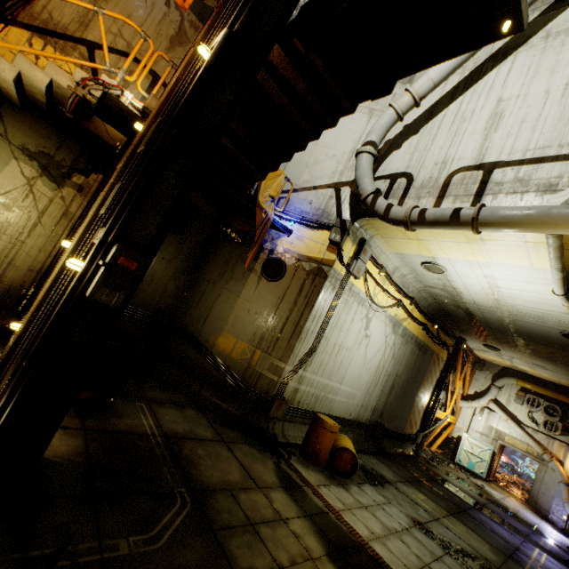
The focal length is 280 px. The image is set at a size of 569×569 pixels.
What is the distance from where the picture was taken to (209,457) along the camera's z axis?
5781 millimetres

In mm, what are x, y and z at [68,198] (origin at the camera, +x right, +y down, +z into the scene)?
(-5559, -2212, 7336)

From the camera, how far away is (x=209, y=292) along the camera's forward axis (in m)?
9.45

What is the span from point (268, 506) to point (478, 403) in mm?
19340

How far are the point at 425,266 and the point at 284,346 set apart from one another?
5734mm

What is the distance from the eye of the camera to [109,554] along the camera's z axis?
3.08 meters

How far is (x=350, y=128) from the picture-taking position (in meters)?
9.94

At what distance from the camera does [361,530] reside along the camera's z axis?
583 centimetres

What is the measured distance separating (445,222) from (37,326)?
24.3 ft

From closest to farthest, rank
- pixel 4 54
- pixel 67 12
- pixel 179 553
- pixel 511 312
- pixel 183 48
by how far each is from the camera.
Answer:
pixel 179 553 < pixel 4 54 < pixel 67 12 < pixel 183 48 < pixel 511 312

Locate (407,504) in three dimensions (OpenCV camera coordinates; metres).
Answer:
(3.57, 6.37, 8.24)

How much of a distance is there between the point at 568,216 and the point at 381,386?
9301 millimetres

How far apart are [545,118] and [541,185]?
183 cm

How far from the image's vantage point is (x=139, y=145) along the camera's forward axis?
524 centimetres

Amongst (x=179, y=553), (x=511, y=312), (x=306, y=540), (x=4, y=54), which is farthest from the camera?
(x=511, y=312)

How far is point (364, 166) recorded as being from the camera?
26.7 feet

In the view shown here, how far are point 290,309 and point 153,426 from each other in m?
4.64

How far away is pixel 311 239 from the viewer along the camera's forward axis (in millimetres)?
9234

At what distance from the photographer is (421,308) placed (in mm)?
13227

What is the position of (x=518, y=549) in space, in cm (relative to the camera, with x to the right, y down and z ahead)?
(735, 833, 893)

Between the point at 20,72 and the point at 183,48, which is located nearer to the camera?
the point at 20,72

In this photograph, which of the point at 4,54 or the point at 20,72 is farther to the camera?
the point at 4,54

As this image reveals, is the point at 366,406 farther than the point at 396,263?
Yes
